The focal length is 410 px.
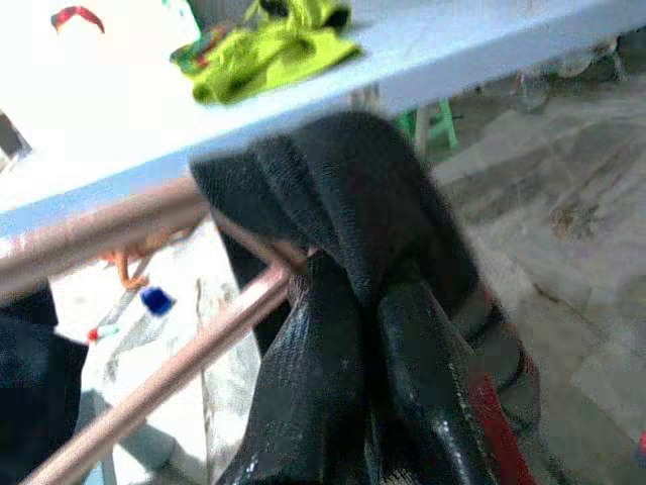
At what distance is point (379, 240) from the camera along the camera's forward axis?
7.6 centimetres

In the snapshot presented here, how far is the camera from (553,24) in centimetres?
38.5

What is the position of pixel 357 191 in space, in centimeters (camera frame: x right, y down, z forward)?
(0.6, -0.8, 7.5)

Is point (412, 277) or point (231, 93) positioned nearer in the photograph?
point (412, 277)

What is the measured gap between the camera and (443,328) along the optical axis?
65 millimetres

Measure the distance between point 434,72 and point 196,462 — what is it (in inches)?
36.31

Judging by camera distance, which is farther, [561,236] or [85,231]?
[561,236]

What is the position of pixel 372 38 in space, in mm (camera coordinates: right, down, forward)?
(60, -238, 490)

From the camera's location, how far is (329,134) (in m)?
0.079

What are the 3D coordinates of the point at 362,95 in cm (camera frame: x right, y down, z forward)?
(3.7, -13.3, 38.2)

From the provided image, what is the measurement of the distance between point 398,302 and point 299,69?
1.426 feet

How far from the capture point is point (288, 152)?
79mm

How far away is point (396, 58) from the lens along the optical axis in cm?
41.2

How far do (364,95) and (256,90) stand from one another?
0.127m

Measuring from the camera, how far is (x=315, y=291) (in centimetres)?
6.8

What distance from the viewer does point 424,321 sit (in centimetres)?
6.4

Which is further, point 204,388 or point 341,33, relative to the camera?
point 204,388

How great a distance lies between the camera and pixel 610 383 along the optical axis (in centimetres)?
80.2

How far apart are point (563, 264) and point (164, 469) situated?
1070mm

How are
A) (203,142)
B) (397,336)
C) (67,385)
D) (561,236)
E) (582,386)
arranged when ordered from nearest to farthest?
(397,336) < (203,142) < (67,385) < (582,386) < (561,236)

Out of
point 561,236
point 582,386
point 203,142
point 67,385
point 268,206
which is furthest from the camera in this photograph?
point 561,236

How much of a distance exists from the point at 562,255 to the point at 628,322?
22.8cm
